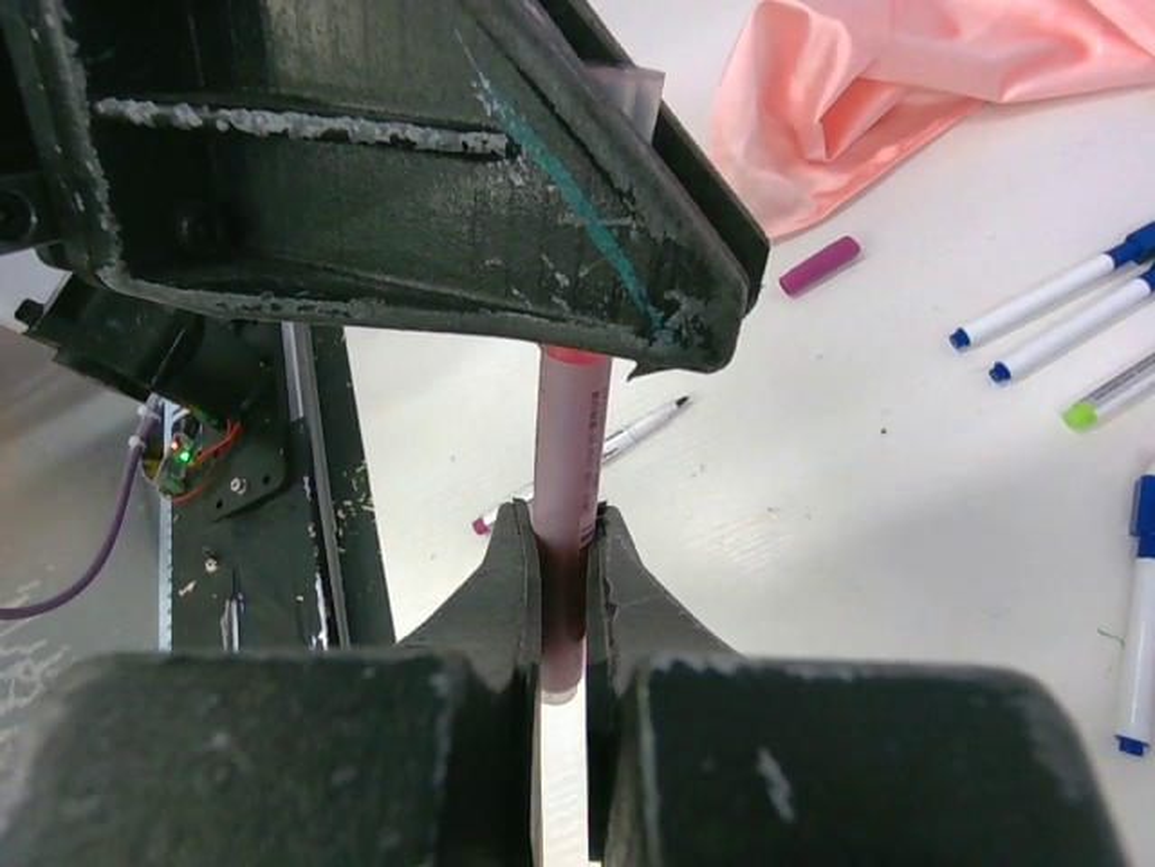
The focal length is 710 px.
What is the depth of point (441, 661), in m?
0.036
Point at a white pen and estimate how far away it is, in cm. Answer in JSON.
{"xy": [656, 419], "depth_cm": 37.4}
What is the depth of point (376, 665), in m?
0.034
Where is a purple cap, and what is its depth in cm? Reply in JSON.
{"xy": [832, 257], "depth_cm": 36.5}
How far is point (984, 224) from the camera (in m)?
0.348
